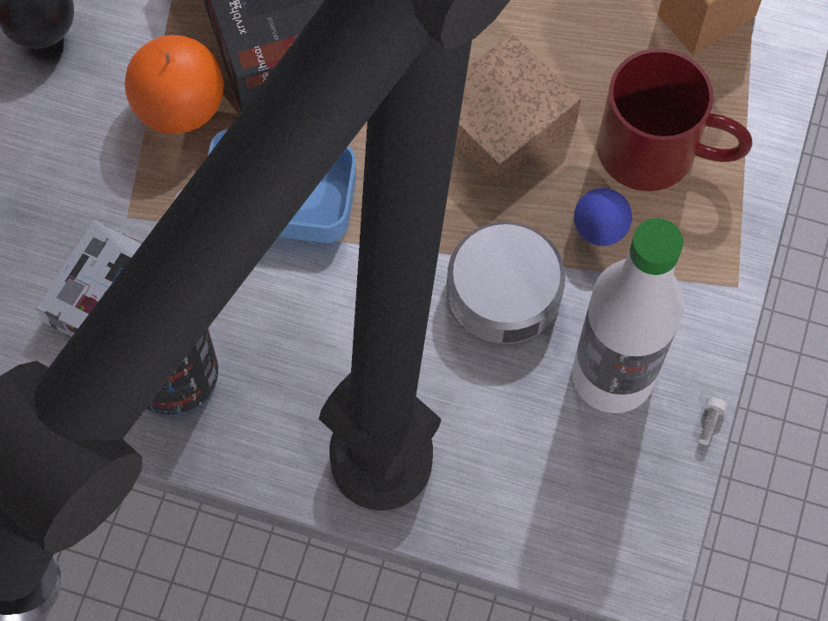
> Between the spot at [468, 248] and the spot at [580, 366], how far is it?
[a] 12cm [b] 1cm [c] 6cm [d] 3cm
a
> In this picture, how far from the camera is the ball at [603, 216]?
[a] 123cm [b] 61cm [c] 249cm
a
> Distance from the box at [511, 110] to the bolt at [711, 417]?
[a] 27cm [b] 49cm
a
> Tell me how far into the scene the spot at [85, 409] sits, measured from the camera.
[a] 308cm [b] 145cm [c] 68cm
c
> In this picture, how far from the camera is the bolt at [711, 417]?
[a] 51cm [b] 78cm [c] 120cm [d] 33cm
c
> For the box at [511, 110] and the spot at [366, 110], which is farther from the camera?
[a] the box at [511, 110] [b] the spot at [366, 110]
a
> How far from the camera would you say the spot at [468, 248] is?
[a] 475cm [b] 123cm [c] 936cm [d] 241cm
b
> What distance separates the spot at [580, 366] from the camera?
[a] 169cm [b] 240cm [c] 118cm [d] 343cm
c
